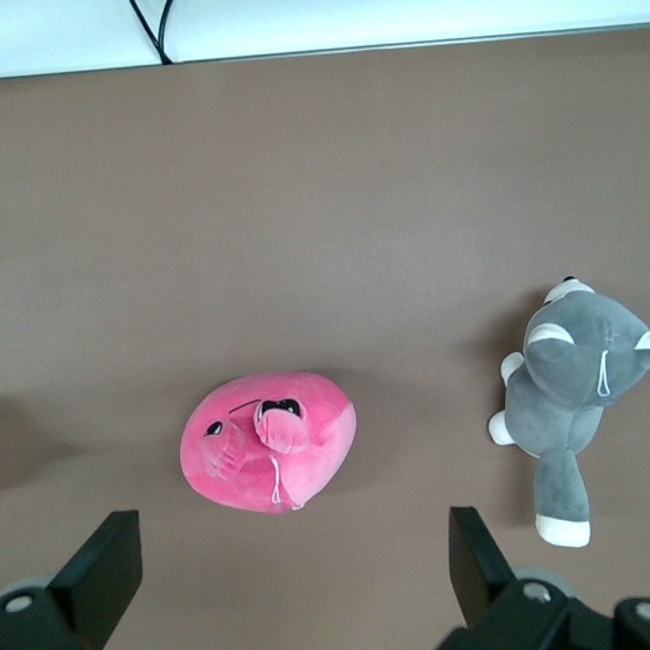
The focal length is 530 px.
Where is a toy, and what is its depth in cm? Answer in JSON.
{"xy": [267, 439], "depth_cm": 46.3}
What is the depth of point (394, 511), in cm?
64.5
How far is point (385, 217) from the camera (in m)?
0.633
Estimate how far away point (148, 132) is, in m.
0.633
